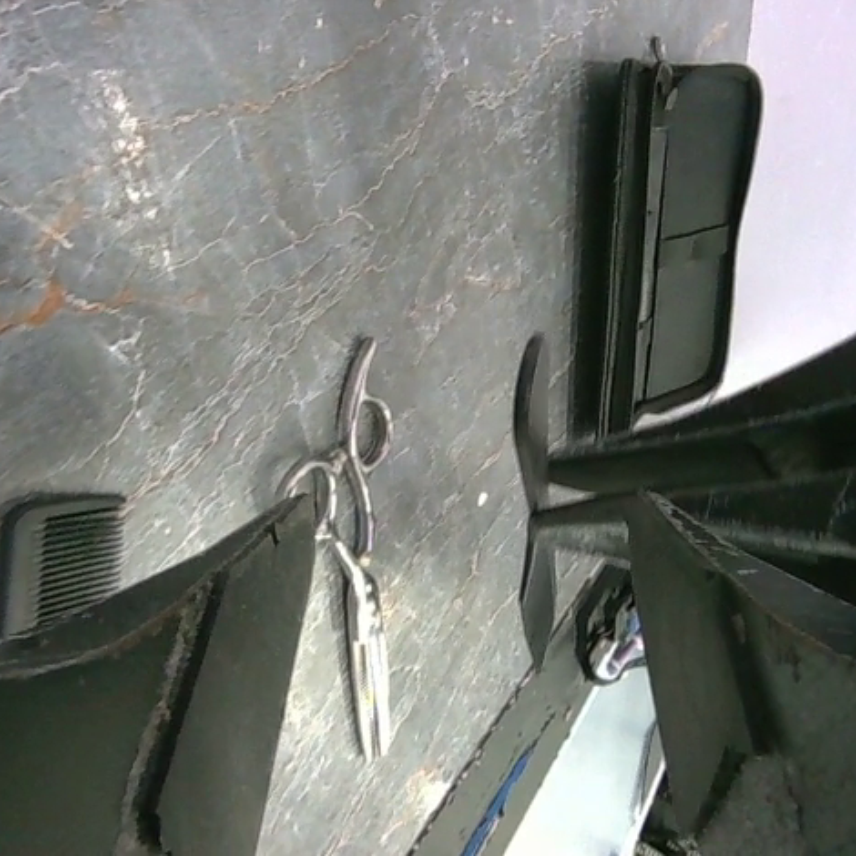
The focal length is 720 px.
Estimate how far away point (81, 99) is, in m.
0.14
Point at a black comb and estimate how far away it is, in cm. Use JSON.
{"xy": [61, 541], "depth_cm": 15.0}
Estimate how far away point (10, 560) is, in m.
0.14
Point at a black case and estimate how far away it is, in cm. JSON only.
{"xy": [689, 122], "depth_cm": 43.4}
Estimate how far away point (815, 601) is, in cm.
9.1
